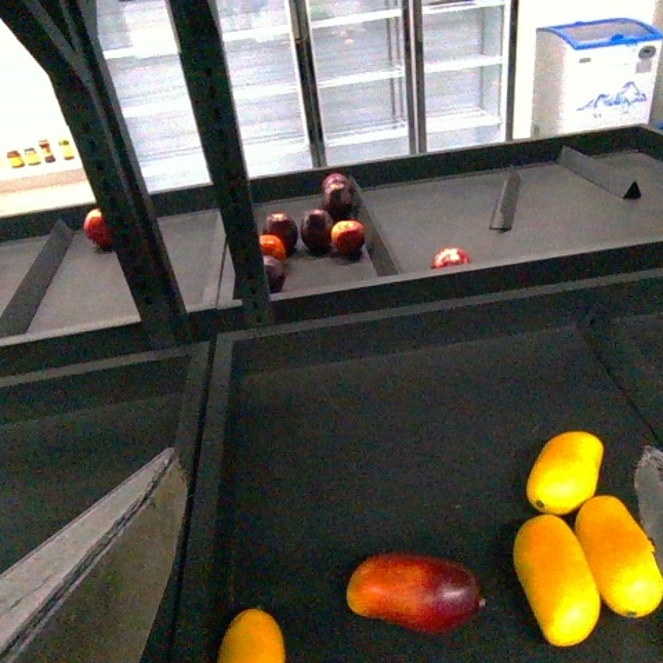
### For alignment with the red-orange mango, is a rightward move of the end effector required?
Yes

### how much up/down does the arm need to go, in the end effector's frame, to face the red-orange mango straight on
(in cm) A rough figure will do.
Down: 37cm

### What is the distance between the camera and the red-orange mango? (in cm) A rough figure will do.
49cm

